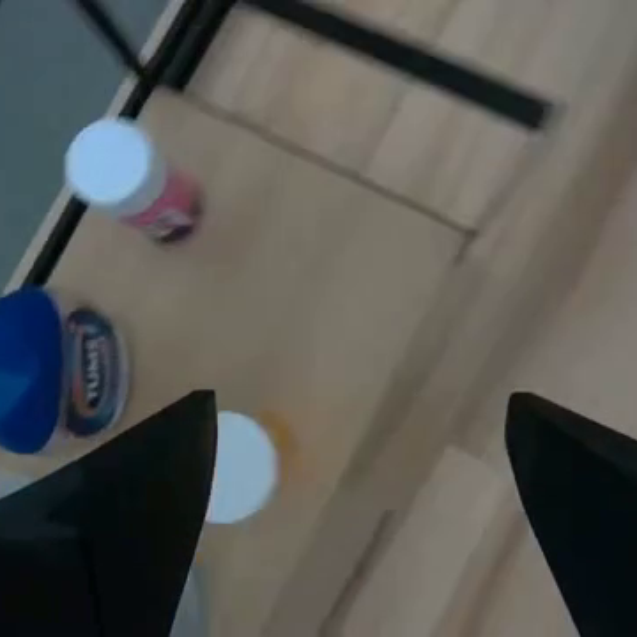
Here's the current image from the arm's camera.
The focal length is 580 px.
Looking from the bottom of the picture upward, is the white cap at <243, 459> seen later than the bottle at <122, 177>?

no

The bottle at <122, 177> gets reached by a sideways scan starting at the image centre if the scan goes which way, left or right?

left

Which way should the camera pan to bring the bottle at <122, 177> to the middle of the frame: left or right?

left

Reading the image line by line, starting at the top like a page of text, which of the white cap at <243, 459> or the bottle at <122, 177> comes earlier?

the bottle

